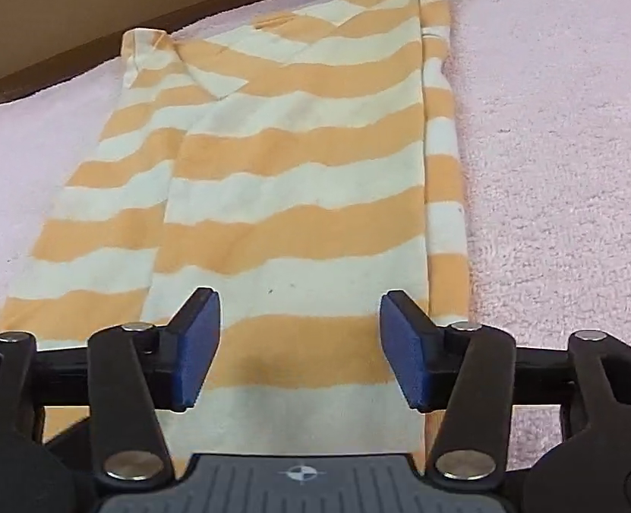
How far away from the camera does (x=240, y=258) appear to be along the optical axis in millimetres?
208

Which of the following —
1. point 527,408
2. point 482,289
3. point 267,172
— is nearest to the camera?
point 527,408

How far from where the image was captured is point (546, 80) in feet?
0.76

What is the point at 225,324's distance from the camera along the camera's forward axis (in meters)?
0.19

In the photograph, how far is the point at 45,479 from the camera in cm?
5.5

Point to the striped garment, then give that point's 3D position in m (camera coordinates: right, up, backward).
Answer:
(298,155), at (-0.007, 0.043, -0.239)

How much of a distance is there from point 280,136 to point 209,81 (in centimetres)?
11.4

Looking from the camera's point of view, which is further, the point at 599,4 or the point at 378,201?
the point at 599,4

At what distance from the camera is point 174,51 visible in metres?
0.39

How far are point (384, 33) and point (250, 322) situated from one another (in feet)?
0.59

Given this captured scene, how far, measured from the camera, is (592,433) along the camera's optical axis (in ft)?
0.21

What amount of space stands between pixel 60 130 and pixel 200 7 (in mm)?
158

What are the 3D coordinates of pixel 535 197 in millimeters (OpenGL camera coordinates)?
(79, 19, -191)

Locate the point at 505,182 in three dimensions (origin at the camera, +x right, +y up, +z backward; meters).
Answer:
(0.071, 0.026, -0.202)

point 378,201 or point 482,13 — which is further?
point 482,13

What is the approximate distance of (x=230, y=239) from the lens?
217mm

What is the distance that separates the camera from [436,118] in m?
0.22

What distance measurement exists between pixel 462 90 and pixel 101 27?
14.29 inches
